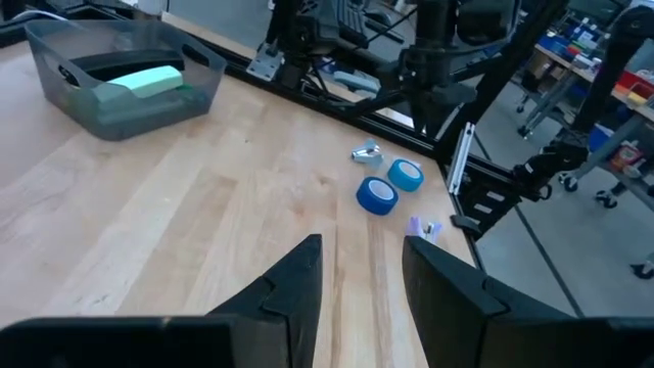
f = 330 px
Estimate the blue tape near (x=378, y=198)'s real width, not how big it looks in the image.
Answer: About 58 mm across.
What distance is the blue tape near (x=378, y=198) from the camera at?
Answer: Close to 486 mm.
